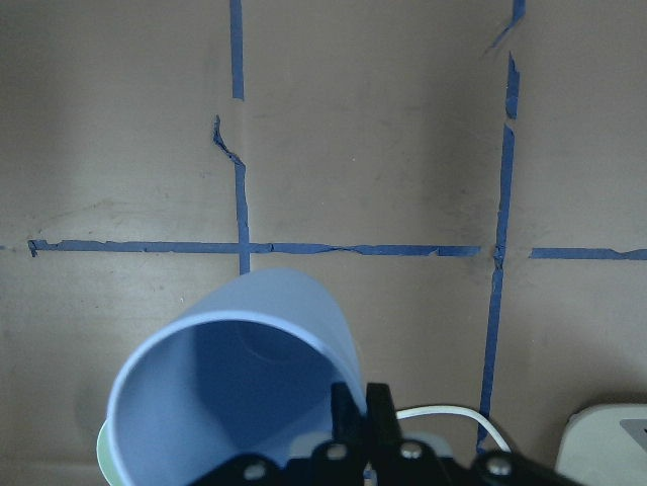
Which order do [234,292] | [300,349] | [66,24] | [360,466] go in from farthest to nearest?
[66,24] > [300,349] > [234,292] > [360,466]

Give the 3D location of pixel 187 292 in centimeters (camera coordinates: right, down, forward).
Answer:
(-13.6, 5.0, 44.6)

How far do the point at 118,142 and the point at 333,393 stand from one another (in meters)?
0.356

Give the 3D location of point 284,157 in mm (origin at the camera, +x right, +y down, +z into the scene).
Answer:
(-40, -73, 416)

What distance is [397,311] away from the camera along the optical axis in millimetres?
443

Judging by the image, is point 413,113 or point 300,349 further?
point 413,113

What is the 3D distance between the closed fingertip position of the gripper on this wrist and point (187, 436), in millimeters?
65

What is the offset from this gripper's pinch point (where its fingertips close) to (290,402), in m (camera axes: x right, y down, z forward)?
(-0.029, 0.014, 0.052)

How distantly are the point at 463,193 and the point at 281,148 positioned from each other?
167mm

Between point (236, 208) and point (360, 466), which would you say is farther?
point (236, 208)

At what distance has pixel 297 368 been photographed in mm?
234

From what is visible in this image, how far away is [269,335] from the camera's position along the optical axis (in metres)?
0.239

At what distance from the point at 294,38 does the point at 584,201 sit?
291 millimetres

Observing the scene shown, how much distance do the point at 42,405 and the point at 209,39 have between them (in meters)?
0.400

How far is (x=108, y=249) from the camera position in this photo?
0.440 meters

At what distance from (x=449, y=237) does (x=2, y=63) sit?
426mm

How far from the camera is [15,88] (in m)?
0.412

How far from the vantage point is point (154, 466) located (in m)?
0.153

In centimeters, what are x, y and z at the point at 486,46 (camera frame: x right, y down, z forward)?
(13.1, -16.2, 39.0)

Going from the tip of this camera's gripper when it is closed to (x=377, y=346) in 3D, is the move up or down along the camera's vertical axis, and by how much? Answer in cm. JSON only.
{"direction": "down", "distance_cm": 4.3}

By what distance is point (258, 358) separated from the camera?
0.238 meters

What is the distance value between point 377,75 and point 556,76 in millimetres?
151

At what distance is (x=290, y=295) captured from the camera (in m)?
0.184

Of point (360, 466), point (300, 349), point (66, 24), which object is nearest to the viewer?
point (360, 466)

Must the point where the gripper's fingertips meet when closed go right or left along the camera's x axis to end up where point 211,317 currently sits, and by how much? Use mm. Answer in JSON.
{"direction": "left", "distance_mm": 45}

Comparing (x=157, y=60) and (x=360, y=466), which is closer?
(x=360, y=466)

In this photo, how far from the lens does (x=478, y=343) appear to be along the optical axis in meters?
0.446
